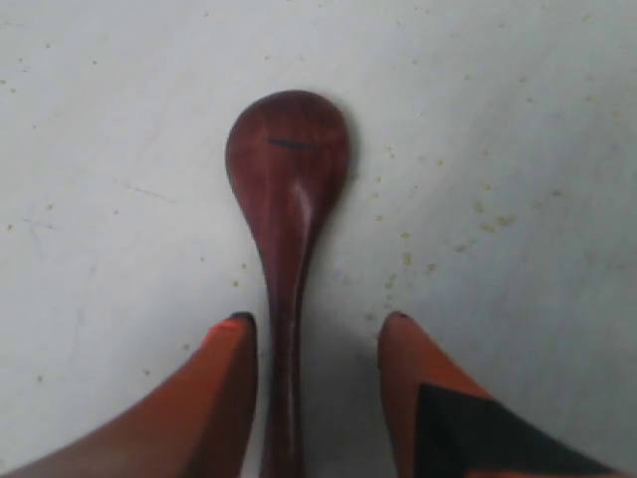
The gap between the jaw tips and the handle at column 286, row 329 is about 13 millimeters.
